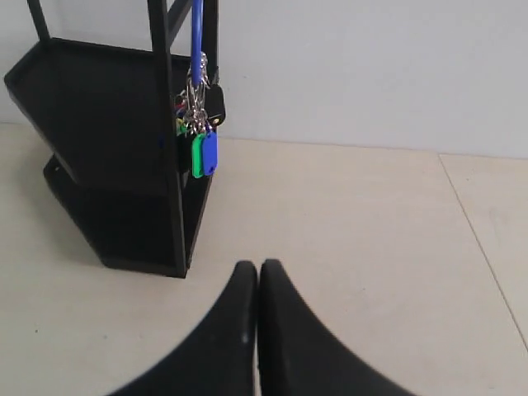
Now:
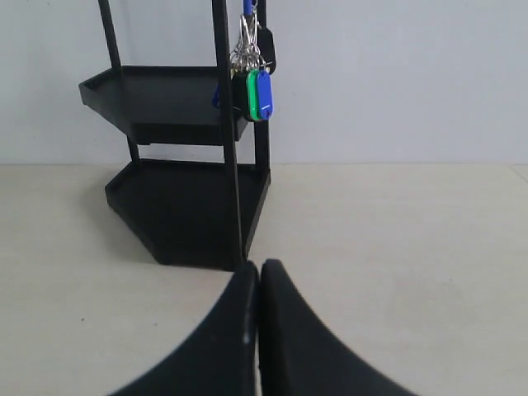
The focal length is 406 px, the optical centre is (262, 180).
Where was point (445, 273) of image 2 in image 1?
[359, 283]
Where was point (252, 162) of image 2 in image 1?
hidden
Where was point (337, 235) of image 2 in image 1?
[274, 236]
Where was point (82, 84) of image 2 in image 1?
[9, 78]
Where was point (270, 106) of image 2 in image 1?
[214, 162]
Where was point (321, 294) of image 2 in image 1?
hidden
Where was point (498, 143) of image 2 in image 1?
[431, 136]
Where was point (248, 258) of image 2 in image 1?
[191, 264]
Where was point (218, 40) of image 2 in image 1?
[162, 109]
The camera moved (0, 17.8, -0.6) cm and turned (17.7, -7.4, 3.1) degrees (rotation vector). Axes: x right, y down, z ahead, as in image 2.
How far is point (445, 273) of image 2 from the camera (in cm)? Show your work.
In image 1: (359, 283)
Lens distortion: small
With the camera's turn undone = (359, 283) rotated by (-17.7, 7.4, -3.1) degrees = (446, 434)
Disparity in y = 434 - 273 = 161 px
Pixels from centre = 434 - 180 = 254 px
Depth = (focal length * move down - pixels from centre * move ahead) / disparity = (406 * 17.8 - 254 * (-0.6)) / 161 = (7226.8 - (-152.4)) / 161 = 7379.2 / 161 = 45.8 cm
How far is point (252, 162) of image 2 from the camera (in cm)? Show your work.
In image 1: hidden, so can't triangulate
Depth ~ 70.9 cm
